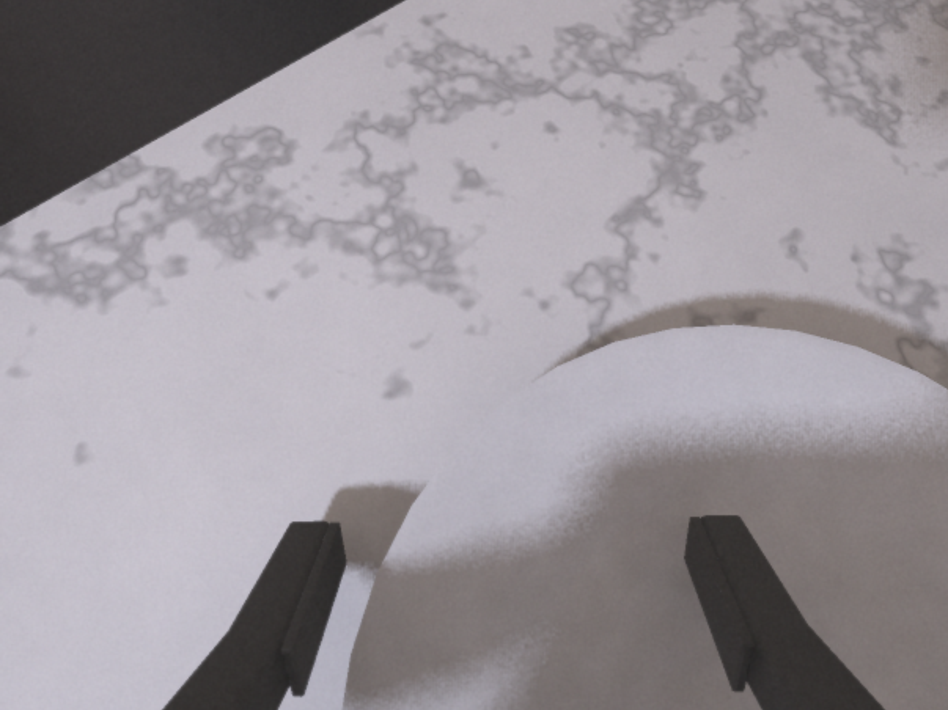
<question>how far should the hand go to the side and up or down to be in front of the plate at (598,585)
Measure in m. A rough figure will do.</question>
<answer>right: 0.02, down: 0.01</answer>
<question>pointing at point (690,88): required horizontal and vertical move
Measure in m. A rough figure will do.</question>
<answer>right: 0.06, up: 0.09</answer>
